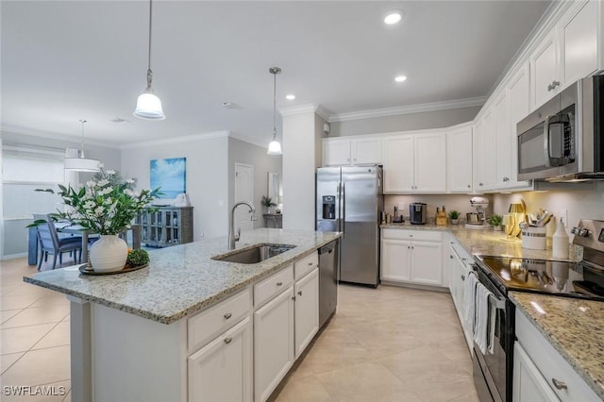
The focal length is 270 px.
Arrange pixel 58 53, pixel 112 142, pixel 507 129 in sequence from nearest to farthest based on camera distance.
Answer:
pixel 507 129 < pixel 58 53 < pixel 112 142

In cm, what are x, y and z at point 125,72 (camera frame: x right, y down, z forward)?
(-203, -148, 314)

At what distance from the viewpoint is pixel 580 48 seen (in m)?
1.36

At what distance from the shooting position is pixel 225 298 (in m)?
1.27

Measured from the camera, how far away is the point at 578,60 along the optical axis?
138cm

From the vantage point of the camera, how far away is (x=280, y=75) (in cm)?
317

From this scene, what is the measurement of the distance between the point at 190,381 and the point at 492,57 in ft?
11.9

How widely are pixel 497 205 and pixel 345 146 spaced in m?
2.19

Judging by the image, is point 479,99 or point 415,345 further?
point 479,99

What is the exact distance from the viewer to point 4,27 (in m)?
2.34

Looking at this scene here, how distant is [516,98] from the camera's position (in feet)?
6.93

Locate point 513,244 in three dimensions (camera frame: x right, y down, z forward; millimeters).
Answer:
(1762, 365, 2273)

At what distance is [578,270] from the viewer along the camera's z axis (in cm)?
150

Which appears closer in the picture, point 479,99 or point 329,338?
point 329,338

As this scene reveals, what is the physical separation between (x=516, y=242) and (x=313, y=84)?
8.87 feet

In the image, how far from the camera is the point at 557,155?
1.38 metres

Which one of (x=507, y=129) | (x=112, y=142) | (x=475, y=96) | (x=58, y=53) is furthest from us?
(x=112, y=142)

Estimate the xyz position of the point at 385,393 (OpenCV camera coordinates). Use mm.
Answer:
(554, 1279, 1812)

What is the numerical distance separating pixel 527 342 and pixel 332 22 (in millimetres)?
2408

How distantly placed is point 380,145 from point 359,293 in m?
2.15

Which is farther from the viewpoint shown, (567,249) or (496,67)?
(496,67)

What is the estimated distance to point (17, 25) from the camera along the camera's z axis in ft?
7.56

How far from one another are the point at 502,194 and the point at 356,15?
282 centimetres
